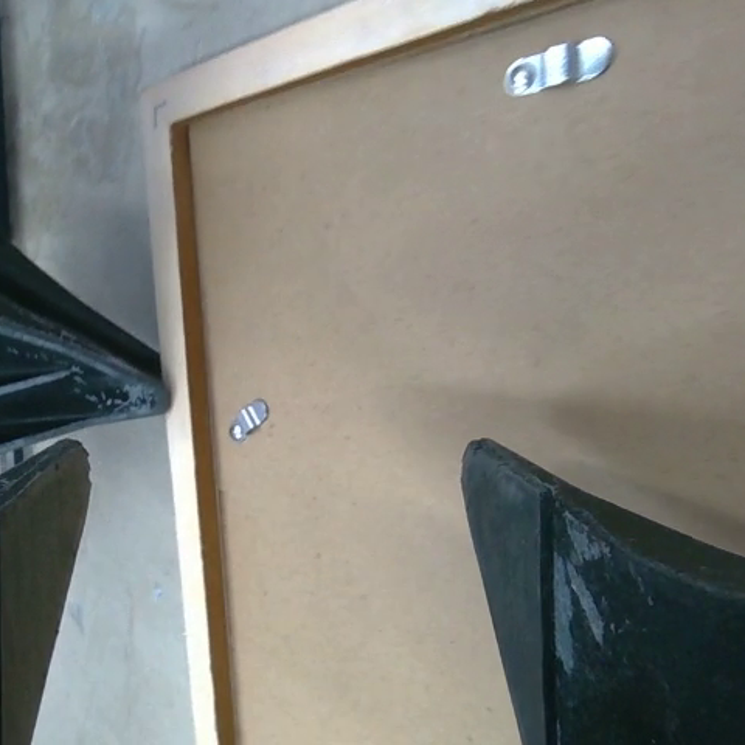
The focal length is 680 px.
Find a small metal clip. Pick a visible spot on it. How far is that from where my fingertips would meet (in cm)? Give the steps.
Where the fingertips would meet: at (275, 453), depth ~ 15.0 cm
Small metal clip: at (568, 62), depth ~ 14.7 cm
Forward = object depth - fingertip depth = 14.7 - 15.0 = -0.3 cm
Right of the fingertips ~ 6.5 cm
Down from the fingertips ~ -8.6 cm
Total distance = sqrt(forward**2 + right**2 + down**2) = sqrt((-0.3)**2 + 6.5**2 + (-8.6)**2) = 10.8 cm
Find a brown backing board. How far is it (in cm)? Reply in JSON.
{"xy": [592, 272], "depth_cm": 15.3}
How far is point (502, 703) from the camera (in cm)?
18.1
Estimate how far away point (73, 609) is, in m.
0.366
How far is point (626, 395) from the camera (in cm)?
15.1
